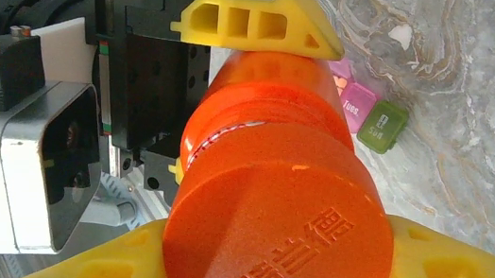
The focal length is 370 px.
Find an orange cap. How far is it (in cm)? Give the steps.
Location: (278, 235)
Edges: (166, 225), (389, 225)
Span in pixels = 389 - 166 = 223 px
Real span ≈ 4.4 cm
Depth = focal length * real span / span in pixels = 370 * 4.4 / 223 = 7.3 cm
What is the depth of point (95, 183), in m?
0.131
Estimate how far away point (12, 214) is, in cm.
9.7
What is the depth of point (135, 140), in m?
0.161
